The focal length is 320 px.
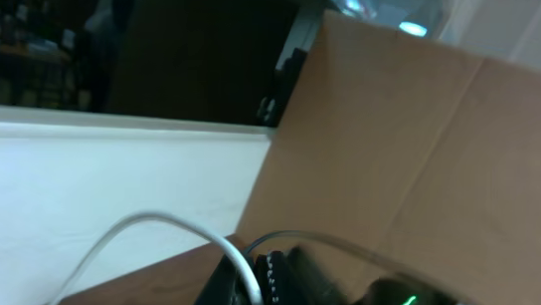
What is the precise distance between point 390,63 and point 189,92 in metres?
0.510

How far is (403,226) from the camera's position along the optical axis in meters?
0.843

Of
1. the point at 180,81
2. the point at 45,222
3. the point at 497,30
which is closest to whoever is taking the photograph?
the point at 45,222

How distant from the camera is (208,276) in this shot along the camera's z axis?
0.865 m

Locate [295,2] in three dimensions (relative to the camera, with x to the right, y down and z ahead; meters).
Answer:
(0.070, -0.421, 0.913)

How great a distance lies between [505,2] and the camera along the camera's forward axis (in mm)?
2735

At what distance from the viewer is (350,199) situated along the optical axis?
0.908 meters

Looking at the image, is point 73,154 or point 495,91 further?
point 495,91

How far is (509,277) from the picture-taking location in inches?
29.06

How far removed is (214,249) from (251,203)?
0.190 metres

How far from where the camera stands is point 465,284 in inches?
30.71

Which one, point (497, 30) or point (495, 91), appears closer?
point (495, 91)

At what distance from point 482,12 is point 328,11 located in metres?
2.624

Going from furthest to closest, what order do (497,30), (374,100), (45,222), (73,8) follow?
1. (497,30)
2. (374,100)
3. (45,222)
4. (73,8)

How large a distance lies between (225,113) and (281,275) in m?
0.826

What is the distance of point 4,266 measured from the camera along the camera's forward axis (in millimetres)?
491

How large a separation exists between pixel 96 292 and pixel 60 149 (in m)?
0.362

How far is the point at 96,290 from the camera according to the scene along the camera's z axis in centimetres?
66.8

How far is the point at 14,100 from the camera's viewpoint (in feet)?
1.497

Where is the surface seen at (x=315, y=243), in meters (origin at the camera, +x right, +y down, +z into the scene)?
(0.133, 0.270, 0.963)

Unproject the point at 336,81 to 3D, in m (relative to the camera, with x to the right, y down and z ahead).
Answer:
(0.183, -0.198, 0.912)

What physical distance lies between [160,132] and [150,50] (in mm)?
160

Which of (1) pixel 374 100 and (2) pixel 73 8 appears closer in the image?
(2) pixel 73 8
